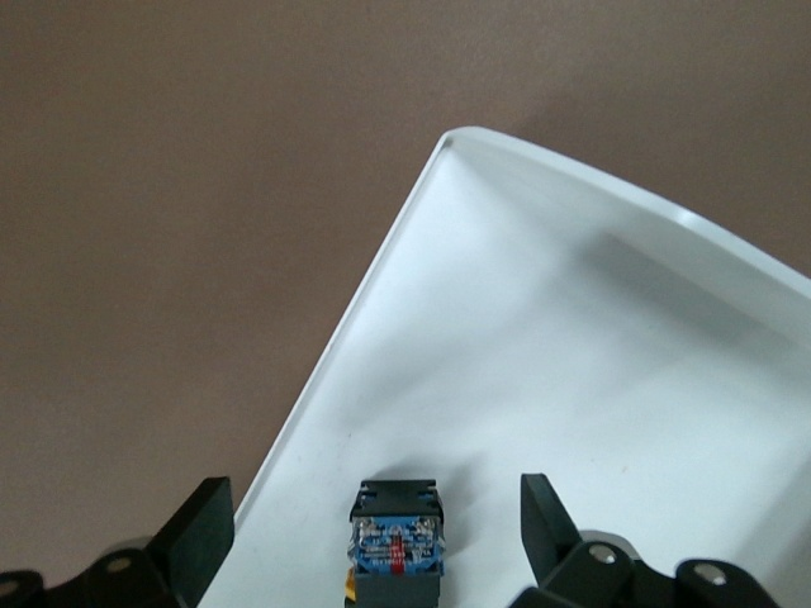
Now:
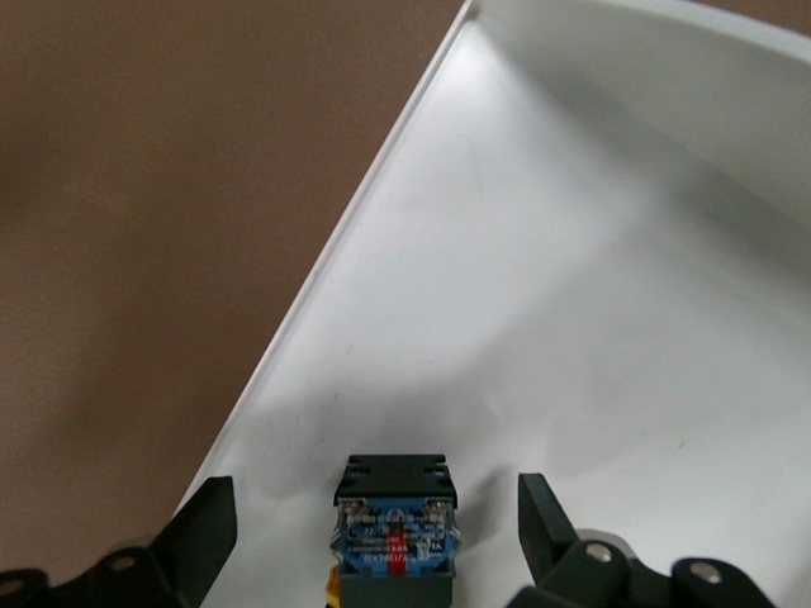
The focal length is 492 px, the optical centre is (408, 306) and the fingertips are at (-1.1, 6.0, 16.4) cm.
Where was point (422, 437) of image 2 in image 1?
[417, 467]
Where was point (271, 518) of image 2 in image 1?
[300, 533]
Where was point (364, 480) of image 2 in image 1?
[372, 502]
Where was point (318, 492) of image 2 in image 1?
[337, 511]
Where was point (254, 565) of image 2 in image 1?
[287, 569]
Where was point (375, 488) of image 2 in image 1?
[380, 509]
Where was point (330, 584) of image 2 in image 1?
[348, 581]
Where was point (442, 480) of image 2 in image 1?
[432, 502]
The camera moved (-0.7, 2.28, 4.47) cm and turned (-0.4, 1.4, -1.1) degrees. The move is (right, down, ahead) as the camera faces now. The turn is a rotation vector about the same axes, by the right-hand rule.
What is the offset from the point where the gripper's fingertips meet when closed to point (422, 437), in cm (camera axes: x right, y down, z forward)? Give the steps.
Match in image 1: (417, 467)
Lens distortion: small
With the camera's turn undone = (417, 467) rotated by (0.4, -1.4, 1.1) degrees = (402, 463)
Parallax in y = 463 - 437 = 26 px
Pixels from centre = 463 - 306 = 157 px
Depth = (focal length × move down - pixels from centre × move ahead) / parallax = (492 × 2.28 - 157 × 4.47) / 26 = (1121.76 - 701.79) / 26 = 419.97 / 26 = 16.2 cm
Right of the camera = (x - centre x) × depth / focal length = (422 - 408) × 16.2 / 492 = 0.5 cm
Down from the camera = (y - centre y) × depth / focal length = (437 - 306) × 16.2 / 492 = 4.3 cm
Offset = (right, down, depth) - fingertips = (0.5, 4.3, 16.2) - (-1.1, 6.0, 16.4) = (1.6, -1.7, -0.2) cm
Between the fingers? maybe
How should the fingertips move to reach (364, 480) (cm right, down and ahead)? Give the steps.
Match in image 1: (372, 502)
Lens distortion: small
With the camera's turn undone = (372, 502) rotated by (0.4, -1.4, 1.1) degrees = (356, 498)
Parallax in y = 498 - 480 = 18 px
Pixels from centre = 498 - 306 = 192 px
Depth = (focal length × move down - pixels from centre × move ahead) / parallax = (492 × 2.28 - 192 × 4.47) / 18 = (1121.76 - 858.24) / 18 = 263.52 / 18 = 14.6 cm
Right of the camera = (x - centre x) × depth / focal length = (364 - 408) × 14.6 / 492 = -1.3 cm
Down from the camera = (y - centre y) × depth / focal length = (480 - 306) × 14.6 / 492 = 5.2 cm
Offset = (right, down, depth) - fingertips = (-1.3, 5.2, 14.6) - (-1.1, 6.0, 16.4) = (-0.2, -0.8, -1.8) cm
Between the fingers? yes
